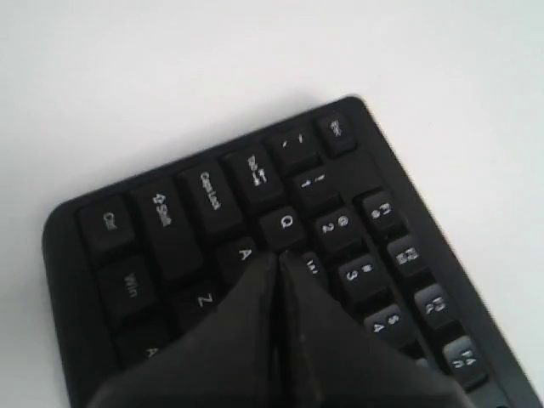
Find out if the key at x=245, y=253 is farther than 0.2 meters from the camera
No
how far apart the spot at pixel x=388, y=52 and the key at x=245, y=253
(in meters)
0.136
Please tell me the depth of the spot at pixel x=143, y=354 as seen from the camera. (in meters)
0.139
